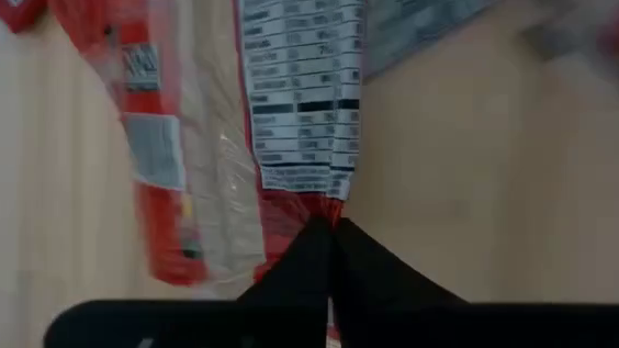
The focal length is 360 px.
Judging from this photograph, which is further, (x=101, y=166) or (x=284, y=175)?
(x=101, y=166)

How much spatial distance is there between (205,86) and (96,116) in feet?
0.181

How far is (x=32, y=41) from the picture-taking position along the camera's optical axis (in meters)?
0.154

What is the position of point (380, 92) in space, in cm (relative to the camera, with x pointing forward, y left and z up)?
(14.1, -2.8, 3.2)

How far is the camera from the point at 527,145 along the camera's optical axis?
0.452 ft

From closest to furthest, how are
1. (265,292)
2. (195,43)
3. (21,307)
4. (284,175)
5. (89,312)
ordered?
(89,312) → (265,292) → (284,175) → (195,43) → (21,307)

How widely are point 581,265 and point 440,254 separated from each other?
0.174 feet

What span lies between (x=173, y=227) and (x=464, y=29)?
0.466ft

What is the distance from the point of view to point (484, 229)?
142mm

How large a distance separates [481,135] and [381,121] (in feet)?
0.127

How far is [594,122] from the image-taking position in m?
0.134

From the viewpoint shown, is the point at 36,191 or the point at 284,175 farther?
the point at 36,191

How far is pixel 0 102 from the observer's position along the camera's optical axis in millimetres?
158

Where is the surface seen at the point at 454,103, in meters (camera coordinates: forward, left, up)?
(0.139, -0.056, 0.027)

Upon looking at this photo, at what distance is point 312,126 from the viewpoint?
112mm

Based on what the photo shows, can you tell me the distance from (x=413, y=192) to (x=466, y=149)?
2.6 cm

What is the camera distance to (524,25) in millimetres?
133

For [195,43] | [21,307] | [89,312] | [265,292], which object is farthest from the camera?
[21,307]

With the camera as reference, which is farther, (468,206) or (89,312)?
(468,206)

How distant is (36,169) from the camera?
0.160 meters

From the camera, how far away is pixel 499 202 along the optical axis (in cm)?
14.1

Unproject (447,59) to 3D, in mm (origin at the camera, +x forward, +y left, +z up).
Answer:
(138, -53, 44)

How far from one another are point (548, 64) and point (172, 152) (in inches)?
5.92
